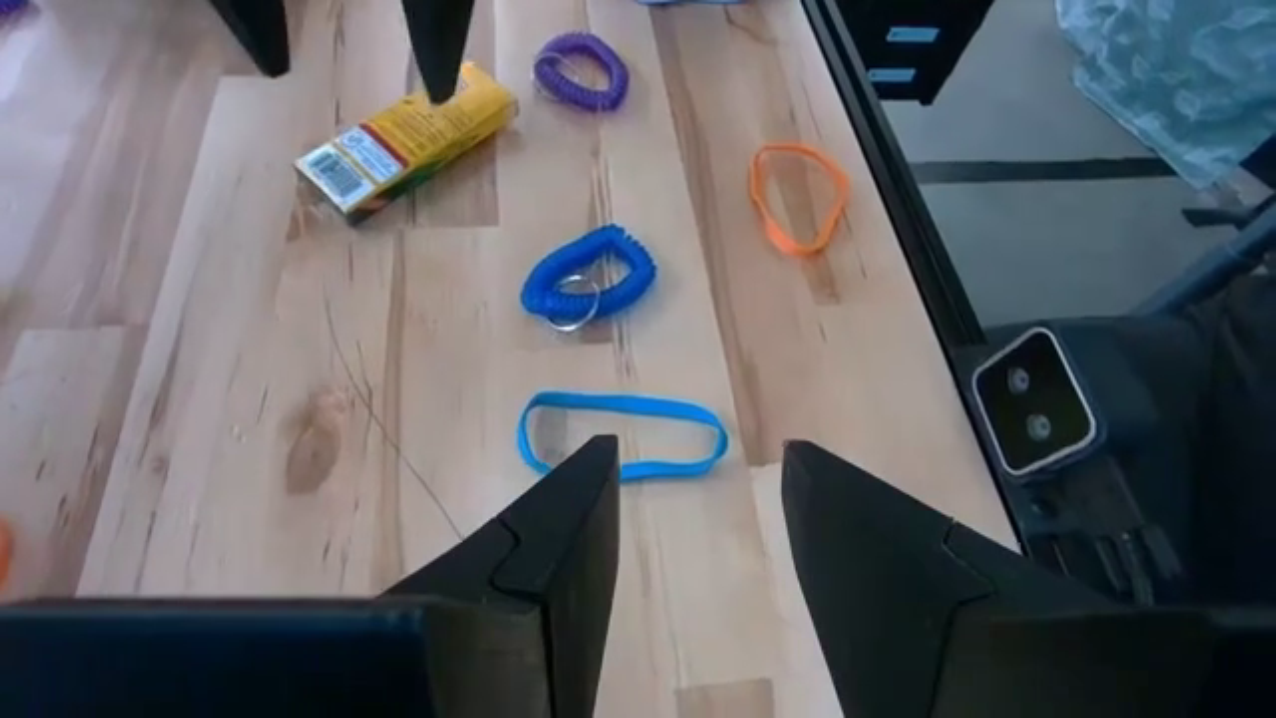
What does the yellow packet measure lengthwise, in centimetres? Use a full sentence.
Physically, the yellow packet is about 9.5 centimeters in length.

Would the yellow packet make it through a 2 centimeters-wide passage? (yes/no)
No.

